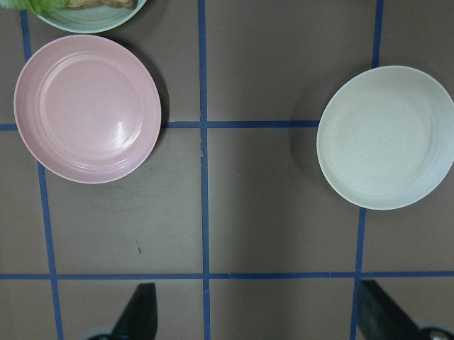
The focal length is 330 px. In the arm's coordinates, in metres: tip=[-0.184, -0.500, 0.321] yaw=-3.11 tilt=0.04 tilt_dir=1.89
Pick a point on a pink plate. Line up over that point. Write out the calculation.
Pink plate: at (87, 105)
Where the gripper would land: (235, 174)
Error right in the picture ≈ -0.210 m
Error up in the picture ≈ 0.107 m
Picture right, in the arm's axes = (cos(yaw), sin(yaw)) = (cos(-3.11), sin(-3.11)) = (-1.000, -0.032)
Picture up, in the arm's axes = (-sin(yaw), cos(yaw)) = (0.032, -1.000)
Move = error right × picture right + error up × picture up = -0.210 × (-1.000, -0.032) + 0.107 × (0.032, -1.000) = (0.213, -0.100) m
Target = tip + move = (-0.184, -0.500) + (0.213, -0.100) = (0.029, -0.600) m
Length of the move = √(0.213² + (-0.100)²) = 0.235 m
Lined up before the move (within 0.02 m)? 0.235 ≥ 0.02, so no
